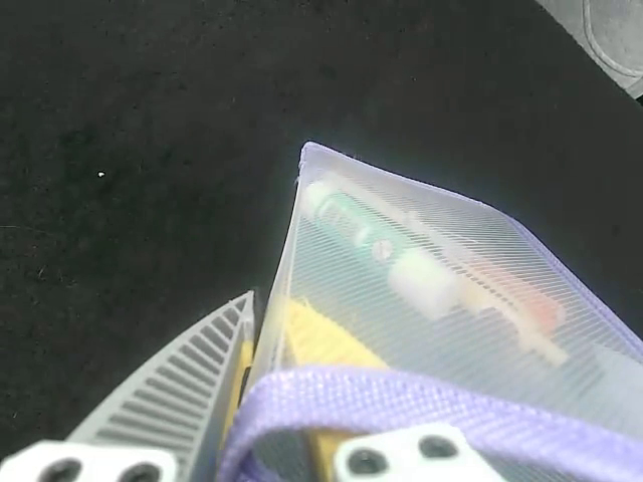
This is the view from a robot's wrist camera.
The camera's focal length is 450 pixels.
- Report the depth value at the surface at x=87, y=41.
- 25 centimeters.
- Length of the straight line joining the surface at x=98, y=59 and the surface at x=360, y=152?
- 16 centimeters.
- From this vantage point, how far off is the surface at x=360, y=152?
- 29 centimeters.
